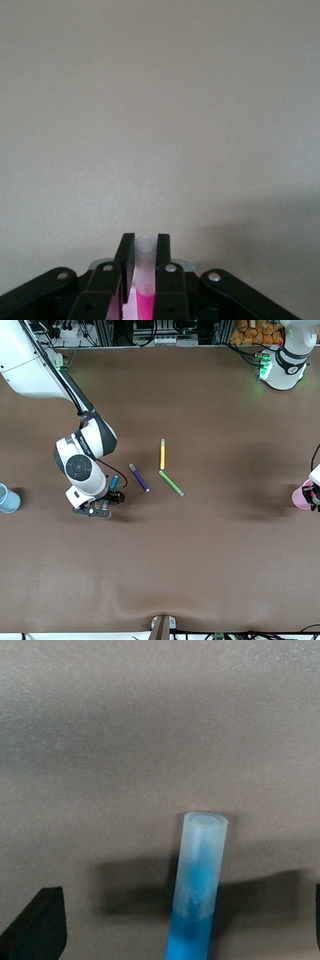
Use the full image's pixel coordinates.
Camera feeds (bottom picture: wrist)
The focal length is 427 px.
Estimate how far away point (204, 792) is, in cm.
15.3
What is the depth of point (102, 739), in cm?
15.0
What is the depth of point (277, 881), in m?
0.158
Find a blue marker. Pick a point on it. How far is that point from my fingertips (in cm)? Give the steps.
Where the fingertips would meet: at (191, 892), depth ~ 16.4 cm
Blue marker: at (196, 912), depth ~ 14.9 cm
Forward = object depth - fingertip depth = 14.9 - 16.4 = -1.5 cm
Right of the fingertips ~ 0.3 cm
Down from the fingertips ~ 0.2 cm
Total distance = sqrt(forward**2 + right**2 + down**2) = sqrt((-1.5)**2 + 0.3**2 + 0.2**2) = 1.5 cm
